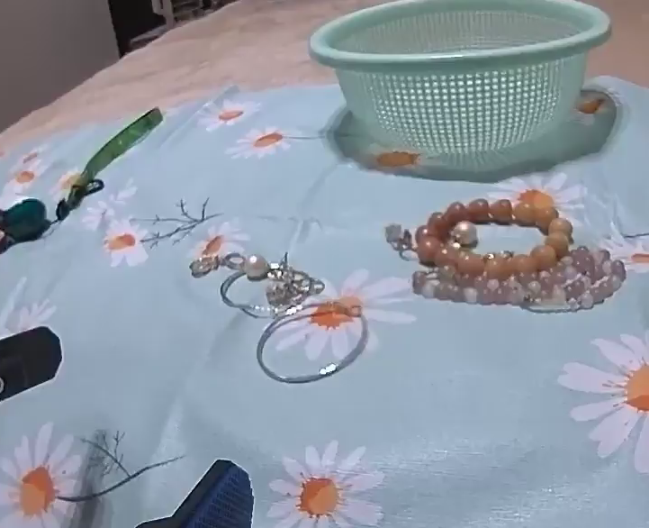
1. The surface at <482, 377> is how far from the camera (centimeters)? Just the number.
18.4
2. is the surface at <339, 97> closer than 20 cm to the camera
no
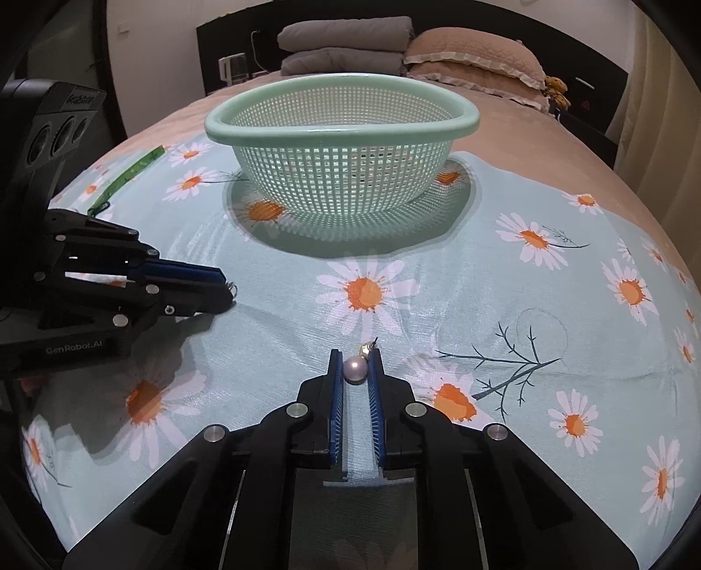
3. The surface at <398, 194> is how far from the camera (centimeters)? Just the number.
16.9
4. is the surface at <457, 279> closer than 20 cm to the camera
yes
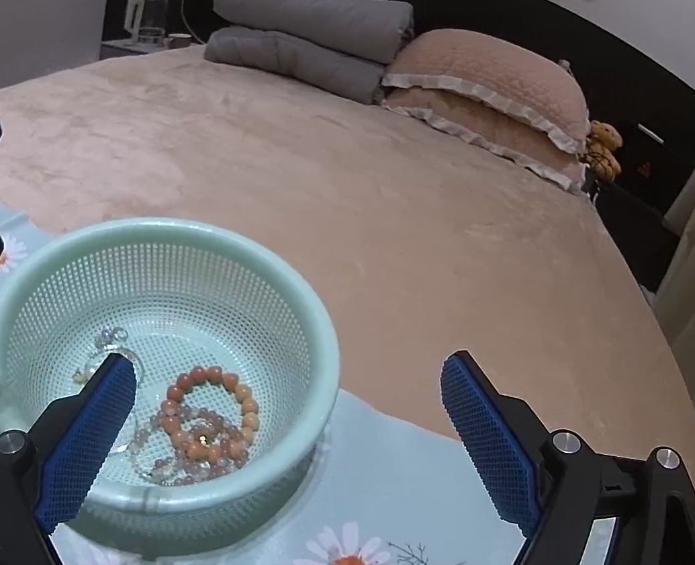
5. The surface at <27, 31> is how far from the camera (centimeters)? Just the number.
122.5
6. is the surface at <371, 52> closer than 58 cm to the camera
no
